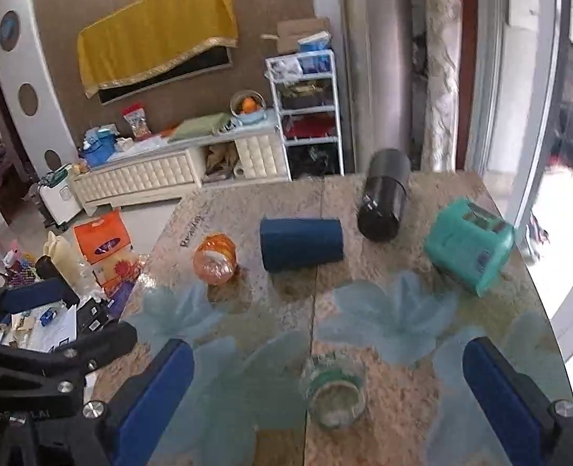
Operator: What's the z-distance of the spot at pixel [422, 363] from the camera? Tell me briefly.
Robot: The depth is 32.5 cm.
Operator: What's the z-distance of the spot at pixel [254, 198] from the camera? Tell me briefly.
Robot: The depth is 64.7 cm.
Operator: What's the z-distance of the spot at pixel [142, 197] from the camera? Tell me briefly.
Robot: The depth is 219.0 cm.
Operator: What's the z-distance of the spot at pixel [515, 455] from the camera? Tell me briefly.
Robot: The depth is 5.9 cm.
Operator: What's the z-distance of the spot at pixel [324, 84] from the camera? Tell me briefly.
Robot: The depth is 150.1 cm.
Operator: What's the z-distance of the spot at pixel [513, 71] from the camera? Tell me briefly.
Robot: The depth is 114.5 cm.
